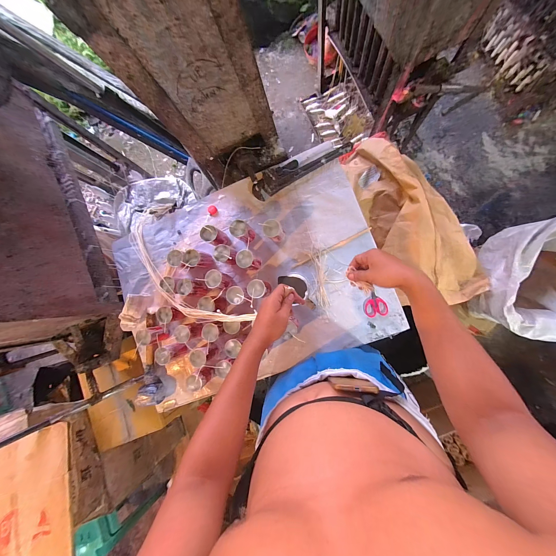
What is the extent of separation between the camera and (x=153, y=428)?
77.3 cm

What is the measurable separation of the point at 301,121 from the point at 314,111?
0.144 m

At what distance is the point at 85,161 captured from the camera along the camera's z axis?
1.160 meters

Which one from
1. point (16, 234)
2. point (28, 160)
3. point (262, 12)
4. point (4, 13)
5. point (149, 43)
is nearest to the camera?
point (149, 43)

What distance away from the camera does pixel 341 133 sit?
128.7 centimetres

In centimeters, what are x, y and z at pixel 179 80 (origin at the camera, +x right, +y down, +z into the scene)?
(-20.2, -40.5, 47.9)

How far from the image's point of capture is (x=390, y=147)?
789 millimetres

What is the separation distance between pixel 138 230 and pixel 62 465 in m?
0.685

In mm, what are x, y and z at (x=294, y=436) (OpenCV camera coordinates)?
(24, 226, 332)

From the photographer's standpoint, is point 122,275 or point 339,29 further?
point 339,29

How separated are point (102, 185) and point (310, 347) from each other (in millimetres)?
1380

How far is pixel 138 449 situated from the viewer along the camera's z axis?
3.118 ft

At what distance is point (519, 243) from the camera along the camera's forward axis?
68.5cm

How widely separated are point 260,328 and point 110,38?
1.807ft

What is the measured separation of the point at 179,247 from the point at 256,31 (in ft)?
5.944

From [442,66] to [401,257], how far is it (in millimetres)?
592

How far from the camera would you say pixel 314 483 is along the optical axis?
26.5 cm

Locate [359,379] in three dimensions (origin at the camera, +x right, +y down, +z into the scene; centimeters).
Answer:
(15.6, 19.5, 44.7)

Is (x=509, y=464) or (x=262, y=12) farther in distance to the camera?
(x=262, y=12)

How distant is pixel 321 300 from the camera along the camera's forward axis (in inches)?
27.00

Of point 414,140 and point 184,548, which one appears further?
point 414,140

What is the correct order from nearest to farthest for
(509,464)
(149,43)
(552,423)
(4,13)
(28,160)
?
1. (509,464)
2. (149,43)
3. (28,160)
4. (4,13)
5. (552,423)

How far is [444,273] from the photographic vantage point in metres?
0.709
